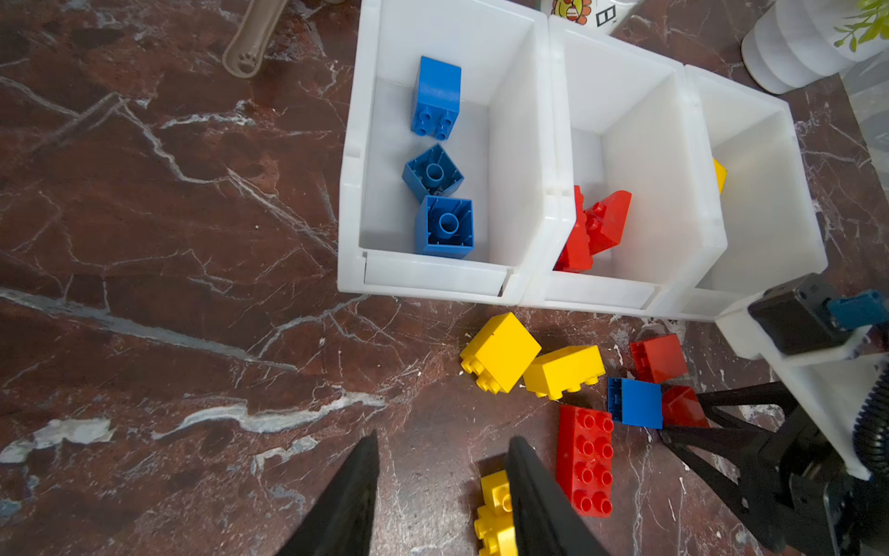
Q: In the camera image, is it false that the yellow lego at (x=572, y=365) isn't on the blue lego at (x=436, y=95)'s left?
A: no
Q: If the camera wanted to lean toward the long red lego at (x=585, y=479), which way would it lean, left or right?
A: right
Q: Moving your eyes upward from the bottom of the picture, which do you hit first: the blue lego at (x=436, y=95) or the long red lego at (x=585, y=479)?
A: the long red lego
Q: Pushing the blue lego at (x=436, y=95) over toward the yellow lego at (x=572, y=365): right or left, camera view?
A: right
